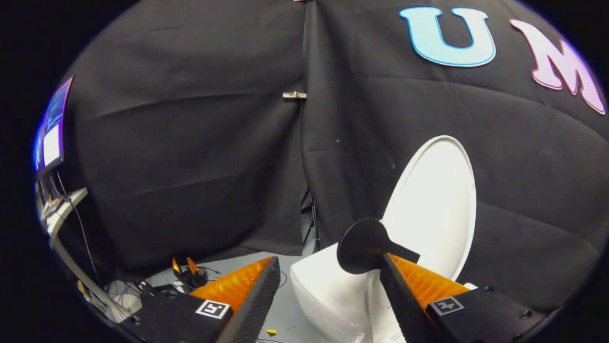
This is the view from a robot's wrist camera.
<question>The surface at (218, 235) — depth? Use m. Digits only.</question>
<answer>0.901</answer>
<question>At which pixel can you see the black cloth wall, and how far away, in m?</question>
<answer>(191, 136), 0.695 m</answer>
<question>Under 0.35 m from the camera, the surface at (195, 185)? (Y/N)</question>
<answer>N</answer>
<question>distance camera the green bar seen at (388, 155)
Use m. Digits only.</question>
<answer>Not in the image</answer>
